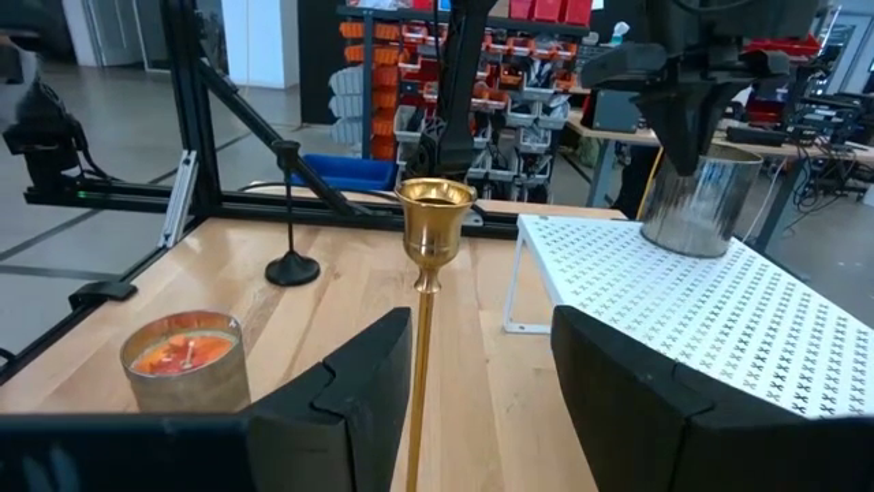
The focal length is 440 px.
Prompt: Need to align with the gold stemmed holder near x=434, y=198: what's my horizontal and vertical correction?
Response: 0.5 in to the left; 0.5 in up

Prompt: How much approach distance remains between the fingertips and the gold stemmed holder near x=434, y=198?
A) 29.9 in
B) 6.5 in
C) 3.0 in
D) 13.9 in
Response: C

